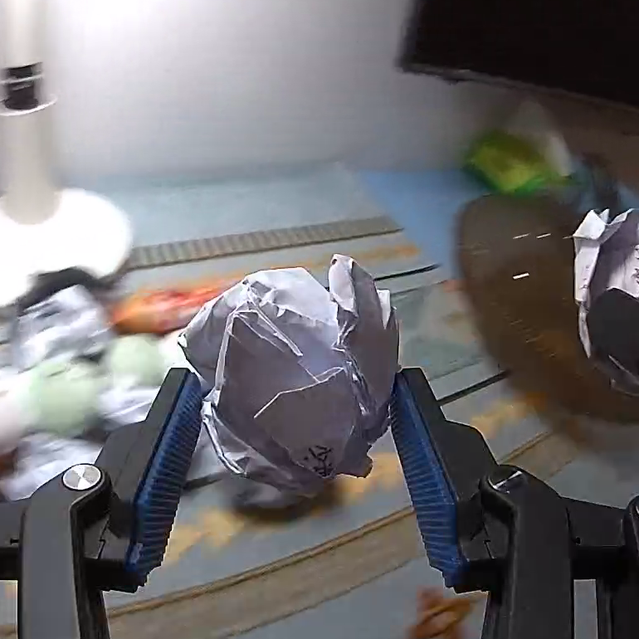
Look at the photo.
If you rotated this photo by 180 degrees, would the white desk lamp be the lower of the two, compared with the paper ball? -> yes
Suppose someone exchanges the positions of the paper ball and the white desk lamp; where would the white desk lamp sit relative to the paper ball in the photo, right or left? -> right
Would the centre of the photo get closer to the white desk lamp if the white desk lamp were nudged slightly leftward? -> no
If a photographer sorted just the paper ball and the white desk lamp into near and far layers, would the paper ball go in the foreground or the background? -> the foreground
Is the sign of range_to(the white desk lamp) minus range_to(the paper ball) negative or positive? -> positive
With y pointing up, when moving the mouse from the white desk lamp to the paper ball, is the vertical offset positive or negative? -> negative
